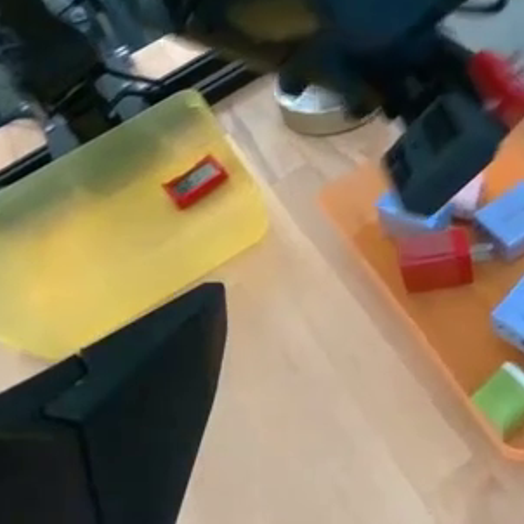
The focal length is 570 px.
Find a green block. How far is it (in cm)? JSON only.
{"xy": [507, 396], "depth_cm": 37.1}
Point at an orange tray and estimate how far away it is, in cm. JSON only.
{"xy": [472, 361], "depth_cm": 41.9}
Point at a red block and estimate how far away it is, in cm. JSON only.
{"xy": [436, 262], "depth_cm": 43.3}
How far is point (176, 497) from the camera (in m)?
0.083
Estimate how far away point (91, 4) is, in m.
2.163
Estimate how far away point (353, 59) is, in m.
0.269
